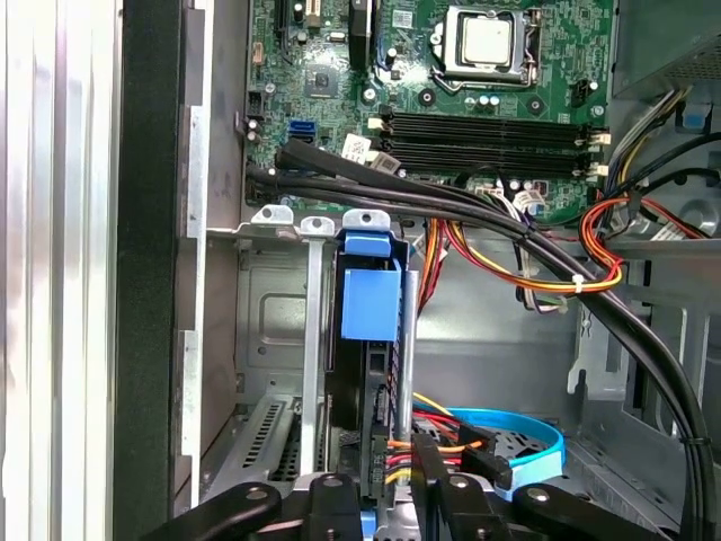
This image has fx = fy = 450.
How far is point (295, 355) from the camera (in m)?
0.321
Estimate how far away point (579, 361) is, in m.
0.272
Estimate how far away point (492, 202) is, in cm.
27.7
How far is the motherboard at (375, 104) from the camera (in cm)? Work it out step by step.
True size: about 24.3 cm
Opposite edges: (246, 101), (603, 111)
Size in pixels = sqrt((603 - 246)^2 + (111 - 101)^2) = 357 px
Distance from the camera = focal length * true size / size in pixels = 450 * 24.3 / 357 = 30.6 cm
